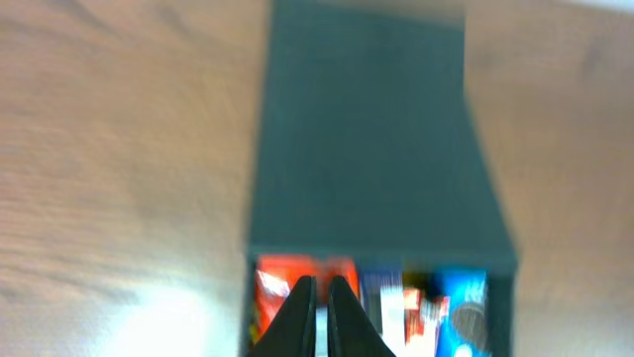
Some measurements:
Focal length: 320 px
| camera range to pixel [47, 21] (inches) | 10.5 |
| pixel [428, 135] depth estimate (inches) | 11.5 |
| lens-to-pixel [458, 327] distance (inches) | 9.5 |
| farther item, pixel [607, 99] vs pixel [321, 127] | pixel [607, 99] |
